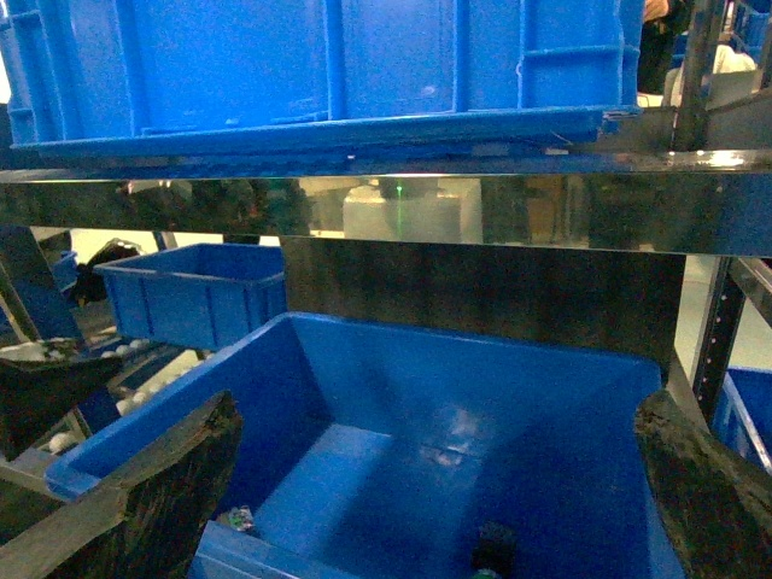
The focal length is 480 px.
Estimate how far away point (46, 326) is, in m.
0.472
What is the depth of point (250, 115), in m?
0.274
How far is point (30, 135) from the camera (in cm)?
34.4
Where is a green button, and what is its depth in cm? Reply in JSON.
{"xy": [492, 545], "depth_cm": 45.5}
